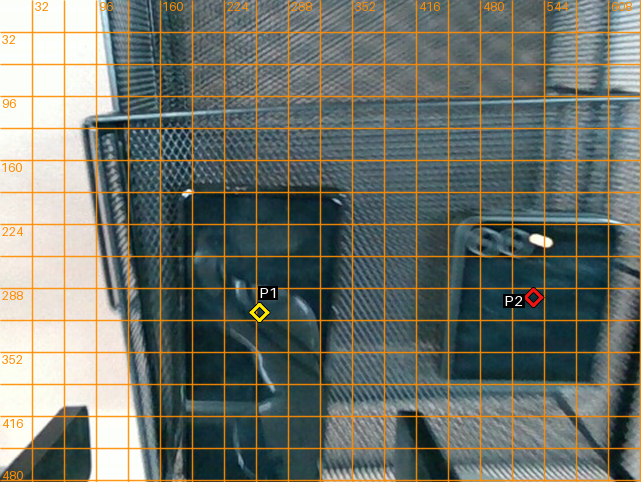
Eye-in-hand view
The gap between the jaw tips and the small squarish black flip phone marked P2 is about 14.2 cm.
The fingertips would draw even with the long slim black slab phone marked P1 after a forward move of 7.5 cm.
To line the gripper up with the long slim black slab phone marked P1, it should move 0.1 cm right and 1.5 cm up.
